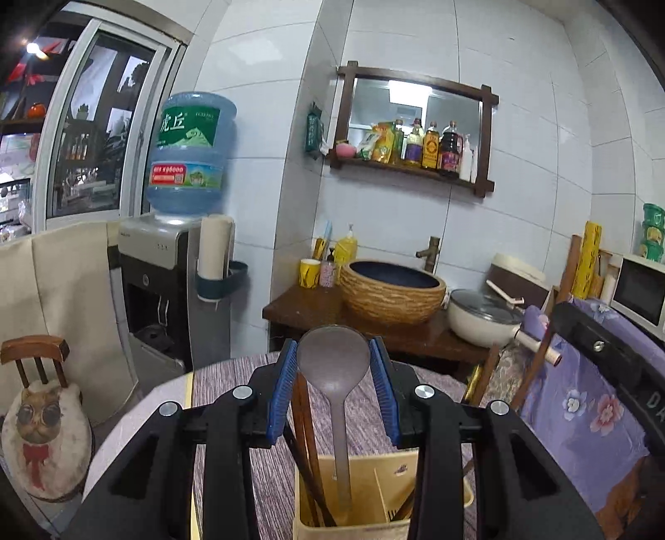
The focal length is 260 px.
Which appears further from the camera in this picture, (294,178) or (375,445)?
(294,178)

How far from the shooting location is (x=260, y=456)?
0.949 feet

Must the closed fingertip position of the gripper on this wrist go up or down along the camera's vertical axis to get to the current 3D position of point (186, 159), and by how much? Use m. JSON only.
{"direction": "up", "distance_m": 0.366}

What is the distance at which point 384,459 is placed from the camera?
0.177 metres

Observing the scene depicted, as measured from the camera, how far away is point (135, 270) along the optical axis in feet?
2.027

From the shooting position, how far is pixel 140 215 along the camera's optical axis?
71.9 cm

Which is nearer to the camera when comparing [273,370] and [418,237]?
[273,370]

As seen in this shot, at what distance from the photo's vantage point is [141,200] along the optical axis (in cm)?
70.8

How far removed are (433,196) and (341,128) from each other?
508 millimetres

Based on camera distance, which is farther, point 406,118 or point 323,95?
point 406,118

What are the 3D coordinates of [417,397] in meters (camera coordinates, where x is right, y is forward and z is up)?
(0.027, 0.072, -0.038)

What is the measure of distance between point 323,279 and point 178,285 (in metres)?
0.603

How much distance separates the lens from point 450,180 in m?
0.914

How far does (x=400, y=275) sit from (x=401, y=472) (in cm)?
87.3

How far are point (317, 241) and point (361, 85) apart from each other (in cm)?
80.0

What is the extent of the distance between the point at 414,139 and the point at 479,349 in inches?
32.96

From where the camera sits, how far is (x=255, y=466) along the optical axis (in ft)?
0.890

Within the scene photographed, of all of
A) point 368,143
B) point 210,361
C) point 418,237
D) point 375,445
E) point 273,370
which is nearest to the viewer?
point 273,370

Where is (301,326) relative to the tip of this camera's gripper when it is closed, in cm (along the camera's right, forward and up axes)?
(-9.8, 64.1, -11.1)

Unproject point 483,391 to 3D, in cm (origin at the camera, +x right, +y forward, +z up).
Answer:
(13.2, 18.0, -9.9)

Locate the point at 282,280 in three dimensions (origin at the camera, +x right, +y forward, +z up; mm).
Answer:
(-188, 925, -6)

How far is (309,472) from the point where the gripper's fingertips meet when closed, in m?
0.119

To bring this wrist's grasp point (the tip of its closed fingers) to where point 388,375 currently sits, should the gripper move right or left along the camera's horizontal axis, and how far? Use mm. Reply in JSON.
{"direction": "right", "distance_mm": 21}

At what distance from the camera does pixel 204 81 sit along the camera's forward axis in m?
0.706

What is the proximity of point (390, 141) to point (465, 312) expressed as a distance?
72.4cm

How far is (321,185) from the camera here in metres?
1.112

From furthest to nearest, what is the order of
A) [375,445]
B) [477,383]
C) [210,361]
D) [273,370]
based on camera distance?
[210,361]
[375,445]
[477,383]
[273,370]
